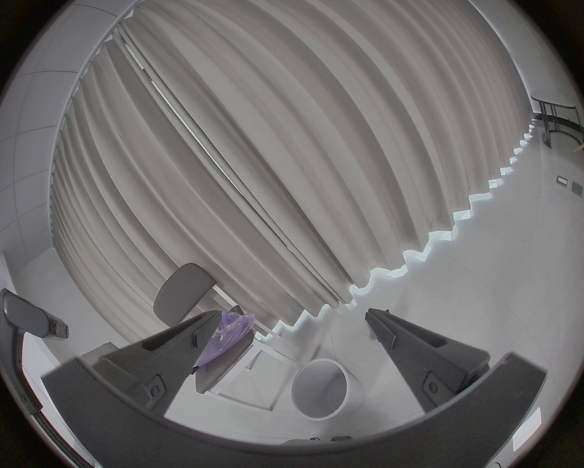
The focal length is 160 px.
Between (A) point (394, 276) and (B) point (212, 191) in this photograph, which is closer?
(B) point (212, 191)

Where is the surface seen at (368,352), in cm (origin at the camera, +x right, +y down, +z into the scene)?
(36.0, 55.0, 58.4)

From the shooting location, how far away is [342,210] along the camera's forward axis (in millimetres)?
732

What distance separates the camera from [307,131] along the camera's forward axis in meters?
0.577

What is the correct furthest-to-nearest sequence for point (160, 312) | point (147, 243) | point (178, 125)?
point (147, 243) → point (160, 312) → point (178, 125)

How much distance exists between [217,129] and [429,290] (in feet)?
4.031

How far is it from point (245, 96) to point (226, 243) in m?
0.711

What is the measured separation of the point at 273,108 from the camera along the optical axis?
21.27 inches

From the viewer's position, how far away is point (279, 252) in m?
0.747

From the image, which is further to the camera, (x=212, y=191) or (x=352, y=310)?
(x=352, y=310)

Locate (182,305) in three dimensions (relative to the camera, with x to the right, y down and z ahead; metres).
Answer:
(-0.601, 0.391, 0.718)

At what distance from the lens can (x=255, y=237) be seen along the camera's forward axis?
0.800 m

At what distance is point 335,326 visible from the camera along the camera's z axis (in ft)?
2.720

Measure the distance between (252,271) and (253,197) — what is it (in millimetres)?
446

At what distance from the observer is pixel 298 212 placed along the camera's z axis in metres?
0.751

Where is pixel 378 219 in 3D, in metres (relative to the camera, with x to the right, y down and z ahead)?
(0.405, -0.070, 0.675)

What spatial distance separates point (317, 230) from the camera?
74.6 cm

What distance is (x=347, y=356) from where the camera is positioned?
63.2cm

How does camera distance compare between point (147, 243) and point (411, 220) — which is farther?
point (147, 243)

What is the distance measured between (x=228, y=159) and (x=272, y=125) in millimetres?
227

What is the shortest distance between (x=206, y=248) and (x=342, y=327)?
86.6 centimetres

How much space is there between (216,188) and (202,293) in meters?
0.573

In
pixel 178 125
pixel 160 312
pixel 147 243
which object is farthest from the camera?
pixel 147 243
